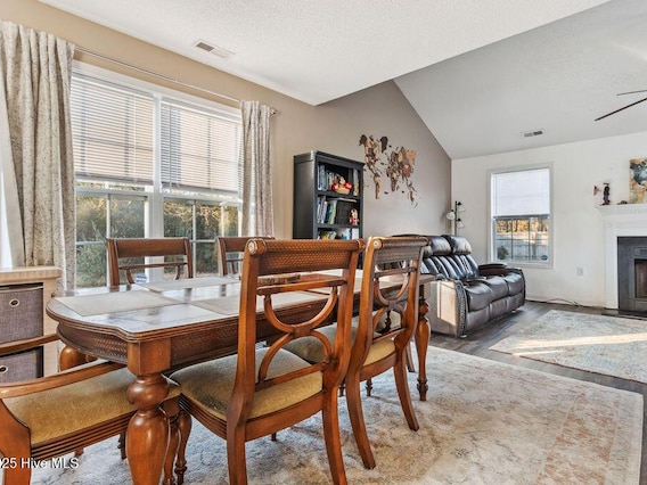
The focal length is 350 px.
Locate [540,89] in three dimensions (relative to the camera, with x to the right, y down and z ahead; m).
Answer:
(2.90, -2.04, 4.60)

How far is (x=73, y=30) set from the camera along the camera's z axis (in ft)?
8.08

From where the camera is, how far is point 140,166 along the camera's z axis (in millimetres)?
2837

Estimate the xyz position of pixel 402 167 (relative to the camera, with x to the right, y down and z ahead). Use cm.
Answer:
(122, -115, 538)

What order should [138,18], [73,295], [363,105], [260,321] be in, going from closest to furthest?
[260,321], [73,295], [138,18], [363,105]

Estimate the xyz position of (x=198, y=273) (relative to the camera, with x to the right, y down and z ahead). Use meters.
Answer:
(-1.09, 0.27, 3.14)

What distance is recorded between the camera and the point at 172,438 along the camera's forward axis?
50.0 inches

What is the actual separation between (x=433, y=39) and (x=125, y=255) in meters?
2.63

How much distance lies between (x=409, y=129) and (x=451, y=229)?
7.03 ft

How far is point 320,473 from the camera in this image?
1.53 metres

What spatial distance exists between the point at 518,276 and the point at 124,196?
15.4ft

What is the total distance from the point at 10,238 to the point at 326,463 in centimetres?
221

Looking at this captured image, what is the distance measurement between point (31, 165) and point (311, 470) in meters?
2.35

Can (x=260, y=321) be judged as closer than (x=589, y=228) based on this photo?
Yes

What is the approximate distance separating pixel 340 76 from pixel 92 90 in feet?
6.57

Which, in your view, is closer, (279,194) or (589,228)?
(279,194)

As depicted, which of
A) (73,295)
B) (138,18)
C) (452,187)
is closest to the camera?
(73,295)

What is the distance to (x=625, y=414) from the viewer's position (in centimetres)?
197

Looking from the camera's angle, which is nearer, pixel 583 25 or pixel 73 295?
pixel 73 295

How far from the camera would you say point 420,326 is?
7.12 feet

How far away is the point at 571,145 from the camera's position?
208 inches

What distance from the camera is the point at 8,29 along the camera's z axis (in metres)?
2.17

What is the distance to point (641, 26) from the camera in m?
3.46
